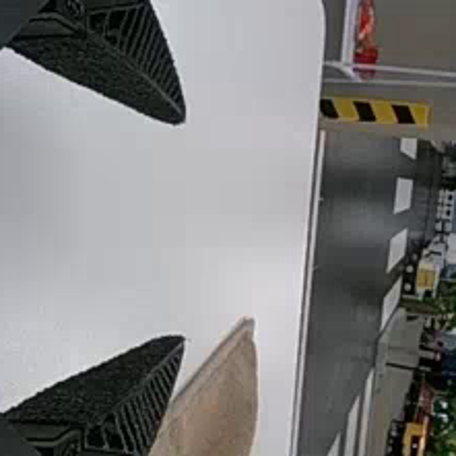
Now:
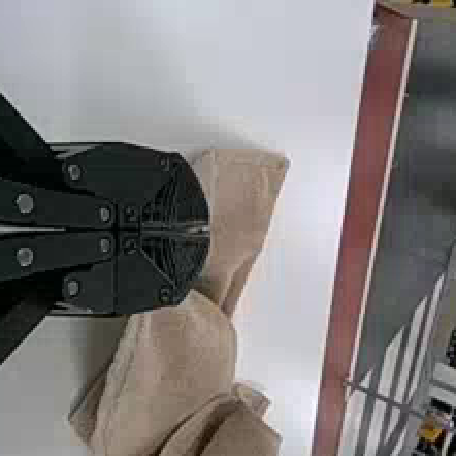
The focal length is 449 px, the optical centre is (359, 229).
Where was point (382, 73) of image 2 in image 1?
hidden
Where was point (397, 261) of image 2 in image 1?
[326, 363]
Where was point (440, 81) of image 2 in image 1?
[348, 182]
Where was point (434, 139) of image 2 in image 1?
[350, 237]
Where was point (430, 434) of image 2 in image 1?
out of view
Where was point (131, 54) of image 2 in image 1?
[118, 204]
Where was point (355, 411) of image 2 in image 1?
out of view
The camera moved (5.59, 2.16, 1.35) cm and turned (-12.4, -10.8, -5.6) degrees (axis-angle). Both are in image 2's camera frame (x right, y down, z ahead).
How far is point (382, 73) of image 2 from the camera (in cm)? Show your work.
In image 1: hidden, so can't triangulate
Depth by eye: about 266.7 cm
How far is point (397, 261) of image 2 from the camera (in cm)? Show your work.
In image 1: (326, 363)
Lens distortion: small
Without the rotation = (326, 363) rotated by (12.4, 10.8, 5.6) degrees = (403, 263)
Parallax in x = 403 - 397 = 6 px, too small to triangulate
Depth by eye: about 426.6 cm
